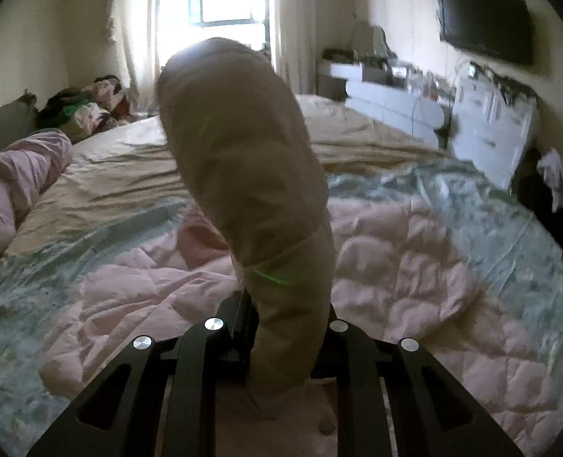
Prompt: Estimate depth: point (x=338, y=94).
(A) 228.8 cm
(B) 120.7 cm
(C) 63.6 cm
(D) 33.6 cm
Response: (A) 228.8 cm

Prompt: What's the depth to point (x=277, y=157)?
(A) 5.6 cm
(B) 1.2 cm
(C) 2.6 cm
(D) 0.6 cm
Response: (A) 5.6 cm

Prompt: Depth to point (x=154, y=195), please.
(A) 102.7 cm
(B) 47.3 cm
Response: (B) 47.3 cm

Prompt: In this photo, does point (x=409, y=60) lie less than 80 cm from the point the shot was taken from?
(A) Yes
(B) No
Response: (B) No

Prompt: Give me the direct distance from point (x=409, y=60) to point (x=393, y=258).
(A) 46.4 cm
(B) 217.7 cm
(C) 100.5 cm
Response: (B) 217.7 cm

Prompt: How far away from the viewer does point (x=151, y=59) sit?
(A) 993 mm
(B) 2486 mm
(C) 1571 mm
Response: (C) 1571 mm

